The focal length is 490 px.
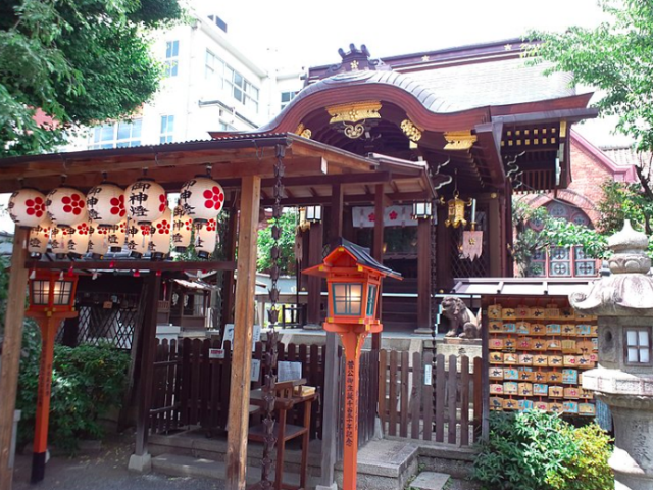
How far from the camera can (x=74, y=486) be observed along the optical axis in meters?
6.63

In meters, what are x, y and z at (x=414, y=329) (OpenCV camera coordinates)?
(2.26, 2.16, 12.65)

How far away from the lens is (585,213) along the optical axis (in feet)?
83.9

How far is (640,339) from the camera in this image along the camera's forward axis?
5105mm

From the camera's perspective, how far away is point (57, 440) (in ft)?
26.0

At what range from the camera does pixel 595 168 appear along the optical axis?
25984 mm

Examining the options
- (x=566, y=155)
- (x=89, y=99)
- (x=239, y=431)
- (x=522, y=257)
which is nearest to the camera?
(x=239, y=431)

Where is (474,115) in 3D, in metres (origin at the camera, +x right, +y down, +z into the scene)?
(2.89, -2.52, 9.62)

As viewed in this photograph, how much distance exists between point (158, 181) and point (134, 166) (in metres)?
0.96

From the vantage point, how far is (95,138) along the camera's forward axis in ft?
96.1

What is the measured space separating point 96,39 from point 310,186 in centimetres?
555

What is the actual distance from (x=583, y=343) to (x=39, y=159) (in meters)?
7.52

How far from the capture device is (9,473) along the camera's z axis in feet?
19.6

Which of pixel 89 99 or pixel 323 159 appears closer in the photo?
pixel 323 159

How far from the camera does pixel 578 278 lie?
23.3 ft

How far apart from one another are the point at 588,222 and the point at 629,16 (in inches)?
646

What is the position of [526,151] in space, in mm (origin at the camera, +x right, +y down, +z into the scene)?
(5158, -2402, 12703)

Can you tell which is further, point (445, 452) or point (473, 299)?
point (473, 299)

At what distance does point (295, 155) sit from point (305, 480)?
12.9ft

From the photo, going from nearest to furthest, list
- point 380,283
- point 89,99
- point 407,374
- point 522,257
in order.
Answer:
point 380,283, point 407,374, point 89,99, point 522,257

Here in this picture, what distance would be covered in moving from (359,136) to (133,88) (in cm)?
549

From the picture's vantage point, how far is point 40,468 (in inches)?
267

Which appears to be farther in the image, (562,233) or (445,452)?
(562,233)
